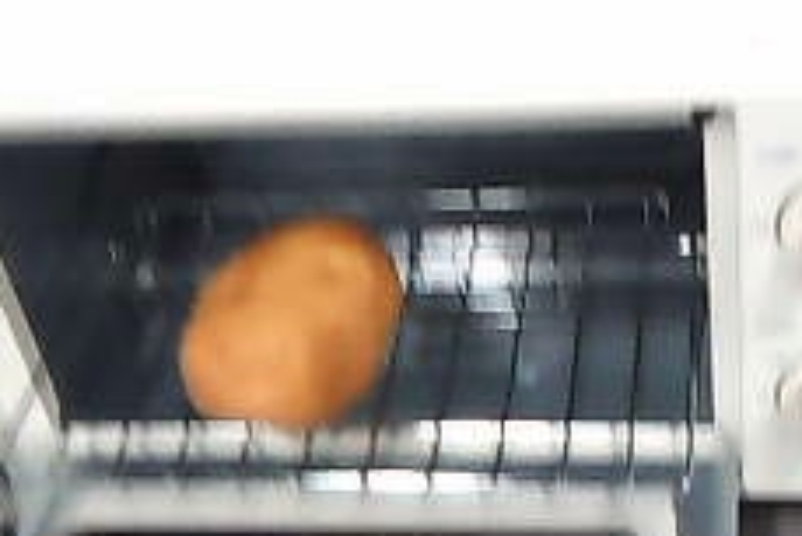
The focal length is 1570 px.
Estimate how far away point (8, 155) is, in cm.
57.6
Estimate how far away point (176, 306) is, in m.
0.65
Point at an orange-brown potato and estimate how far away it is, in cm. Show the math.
Location: (292, 324)
Opposite edges: (193, 305), (390, 334)
Apparent size = sqrt((390 - 193)^2 + (334 - 305)^2) = 199 px
Actual size: about 7.0 cm
Distance from the camera = focal length * actual size / apparent size = 1570 * 7.0 / 199 = 55.2 cm
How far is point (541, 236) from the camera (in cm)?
70.7
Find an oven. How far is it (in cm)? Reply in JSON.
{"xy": [611, 61], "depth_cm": 50.1}
